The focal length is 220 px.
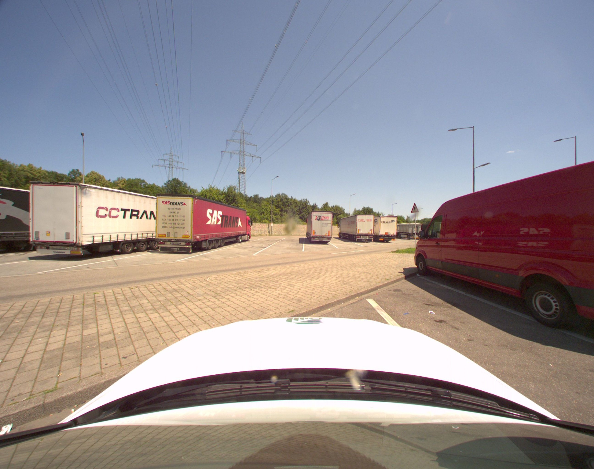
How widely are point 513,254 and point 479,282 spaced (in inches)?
46.6

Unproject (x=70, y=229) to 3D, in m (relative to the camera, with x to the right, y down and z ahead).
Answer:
(-11.88, -0.19, 11.45)

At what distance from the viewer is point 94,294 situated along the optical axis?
4984 mm

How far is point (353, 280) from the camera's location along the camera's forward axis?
6.60 metres

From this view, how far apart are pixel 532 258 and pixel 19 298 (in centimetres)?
1046

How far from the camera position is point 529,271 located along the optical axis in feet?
12.7

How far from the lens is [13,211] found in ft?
45.0

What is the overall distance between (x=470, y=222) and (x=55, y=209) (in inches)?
701

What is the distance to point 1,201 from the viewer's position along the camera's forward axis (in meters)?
13.2

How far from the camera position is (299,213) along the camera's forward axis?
59.4 meters

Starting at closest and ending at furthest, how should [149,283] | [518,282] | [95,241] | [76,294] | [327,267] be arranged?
[518,282] < [76,294] < [149,283] < [327,267] < [95,241]

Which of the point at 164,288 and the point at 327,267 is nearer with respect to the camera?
the point at 164,288

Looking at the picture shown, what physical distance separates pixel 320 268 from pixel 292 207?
49950mm

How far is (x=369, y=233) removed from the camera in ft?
105

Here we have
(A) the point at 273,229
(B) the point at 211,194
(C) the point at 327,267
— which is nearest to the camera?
(C) the point at 327,267

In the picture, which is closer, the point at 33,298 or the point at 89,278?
the point at 33,298

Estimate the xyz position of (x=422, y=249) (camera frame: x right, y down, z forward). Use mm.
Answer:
(4361, 561, 8001)

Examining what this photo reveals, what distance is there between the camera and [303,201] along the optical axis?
61741 mm

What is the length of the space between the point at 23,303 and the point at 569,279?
946 centimetres

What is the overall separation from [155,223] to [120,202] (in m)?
3.43

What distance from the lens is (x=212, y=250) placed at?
17.6m

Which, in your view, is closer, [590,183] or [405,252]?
[590,183]

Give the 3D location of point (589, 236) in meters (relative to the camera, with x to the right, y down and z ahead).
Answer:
(3.96, 0.04, 3.05)
